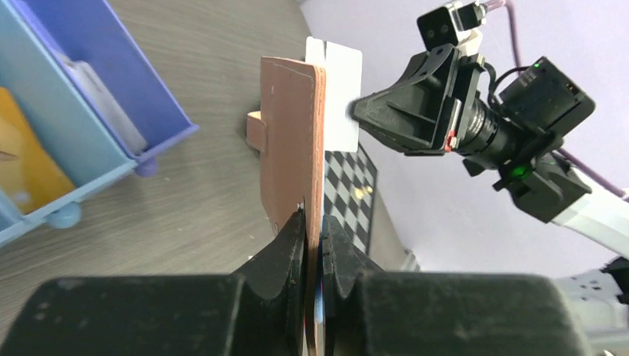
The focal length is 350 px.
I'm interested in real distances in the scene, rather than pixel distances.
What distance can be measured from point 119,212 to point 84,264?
5.1 cm

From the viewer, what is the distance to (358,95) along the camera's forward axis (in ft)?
0.94

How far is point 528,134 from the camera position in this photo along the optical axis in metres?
0.35

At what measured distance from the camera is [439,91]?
0.31m

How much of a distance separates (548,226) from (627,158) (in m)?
0.19

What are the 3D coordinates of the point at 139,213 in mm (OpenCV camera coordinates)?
(-155, 31, 305)

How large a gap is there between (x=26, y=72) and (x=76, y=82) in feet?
0.11

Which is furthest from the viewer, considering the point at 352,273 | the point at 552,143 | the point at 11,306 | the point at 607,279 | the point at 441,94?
the point at 607,279

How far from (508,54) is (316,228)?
0.78 meters

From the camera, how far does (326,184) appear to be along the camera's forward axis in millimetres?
575

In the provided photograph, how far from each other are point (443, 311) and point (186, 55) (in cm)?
47.3

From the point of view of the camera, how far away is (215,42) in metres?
0.50

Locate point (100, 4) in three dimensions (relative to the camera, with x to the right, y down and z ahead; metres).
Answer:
(-0.168, -0.137, 0.269)

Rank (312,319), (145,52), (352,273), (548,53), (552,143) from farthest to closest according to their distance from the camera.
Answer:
(548,53) → (145,52) → (552,143) → (312,319) → (352,273)

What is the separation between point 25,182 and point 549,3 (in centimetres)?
87.2

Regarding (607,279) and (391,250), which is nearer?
(607,279)

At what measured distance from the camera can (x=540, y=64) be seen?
1.042ft

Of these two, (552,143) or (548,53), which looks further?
(548,53)

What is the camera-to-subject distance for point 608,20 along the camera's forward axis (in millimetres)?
641

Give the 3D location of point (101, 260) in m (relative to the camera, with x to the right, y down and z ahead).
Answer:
(-0.164, 0.063, 0.265)

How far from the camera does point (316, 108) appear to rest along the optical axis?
0.10 meters

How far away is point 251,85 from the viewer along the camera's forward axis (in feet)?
1.77

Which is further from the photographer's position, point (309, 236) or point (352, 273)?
point (309, 236)
